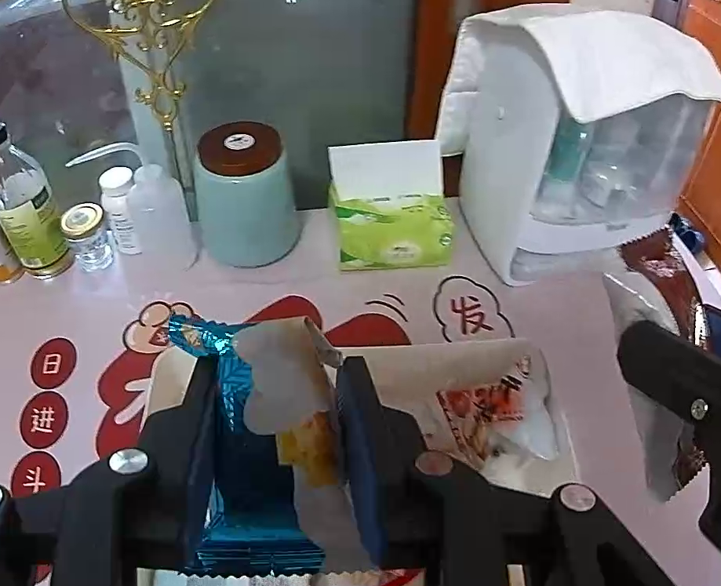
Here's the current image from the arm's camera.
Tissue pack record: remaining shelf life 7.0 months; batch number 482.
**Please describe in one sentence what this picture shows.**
Black gripper jaws hold a shiny blue packet above a pale tray of wrapped items on a table with a pink printed cover, with a canister, tissues, bottles and a white cabinet behind.

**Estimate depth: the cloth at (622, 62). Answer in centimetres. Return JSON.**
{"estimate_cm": 34.5}

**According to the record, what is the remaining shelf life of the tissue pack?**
7.0 months

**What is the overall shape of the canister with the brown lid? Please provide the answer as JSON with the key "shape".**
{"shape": "cylindrical"}

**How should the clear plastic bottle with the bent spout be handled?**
It should be held upright and gripped gently by its body, as squeezing may expel any contents through the spout.

